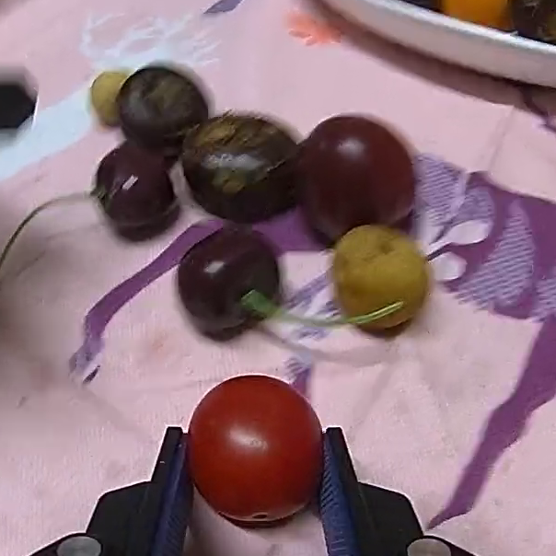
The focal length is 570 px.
Input: Which direction, right or left in the image, do you nudge the yellow longan to move it nearer the red cherry tomato at [254, 461]?
Output: left
Input: Cropping steadily from the left border, which object starts losing pixels first: the red cherry tomato at [254, 461] or the yellow longan?
Output: the red cherry tomato
Input: If each object's y is its pixel distance from the top edge of the image, which is nearer zero, the dark red plum or the yellow longan?
Output: the dark red plum
